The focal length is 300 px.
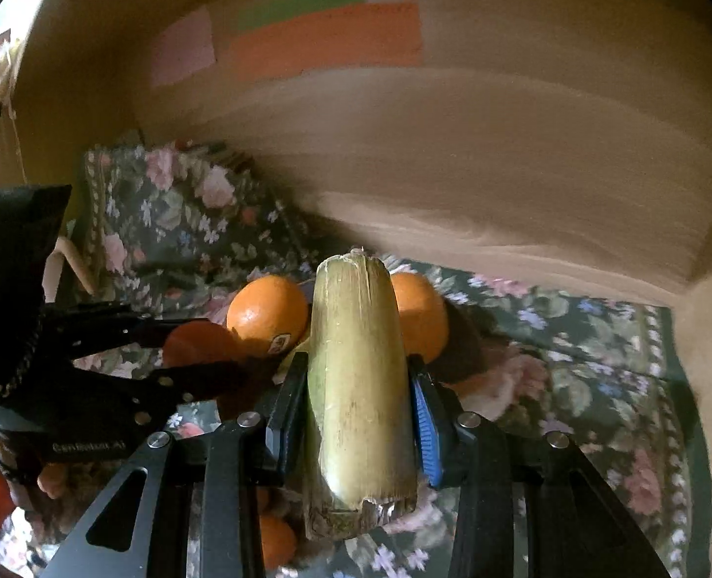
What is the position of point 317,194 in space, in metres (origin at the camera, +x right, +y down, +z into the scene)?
(-0.043, -0.106, 0.329)

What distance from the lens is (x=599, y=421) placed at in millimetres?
157

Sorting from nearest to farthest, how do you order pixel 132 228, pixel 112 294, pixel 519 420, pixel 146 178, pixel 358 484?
1. pixel 358 484
2. pixel 519 420
3. pixel 146 178
4. pixel 132 228
5. pixel 112 294

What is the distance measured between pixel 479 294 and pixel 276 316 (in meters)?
0.184

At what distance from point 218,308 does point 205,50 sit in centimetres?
30.8

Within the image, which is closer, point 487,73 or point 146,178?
point 487,73

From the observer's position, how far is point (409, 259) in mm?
318

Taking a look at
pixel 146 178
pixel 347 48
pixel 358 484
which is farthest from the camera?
pixel 146 178

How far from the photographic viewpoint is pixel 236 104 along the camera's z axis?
28.6 centimetres

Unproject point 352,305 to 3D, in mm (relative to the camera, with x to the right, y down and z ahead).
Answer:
(-1, 6, 109)

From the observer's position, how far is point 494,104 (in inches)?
7.63

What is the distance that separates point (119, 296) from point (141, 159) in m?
0.178

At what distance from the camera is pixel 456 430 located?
7.3 centimetres

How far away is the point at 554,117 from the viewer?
0.175 meters

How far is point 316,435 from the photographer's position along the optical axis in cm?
8.0

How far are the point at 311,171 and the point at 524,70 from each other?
0.239 m

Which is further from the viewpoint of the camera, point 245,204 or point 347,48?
point 245,204

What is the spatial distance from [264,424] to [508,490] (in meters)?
0.064

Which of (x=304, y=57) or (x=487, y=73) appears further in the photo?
(x=304, y=57)

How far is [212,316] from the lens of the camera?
0.888 feet

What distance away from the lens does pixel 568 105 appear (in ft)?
0.530

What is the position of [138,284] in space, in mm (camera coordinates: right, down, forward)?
(-273, -6, 310)

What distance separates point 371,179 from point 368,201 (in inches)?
1.00
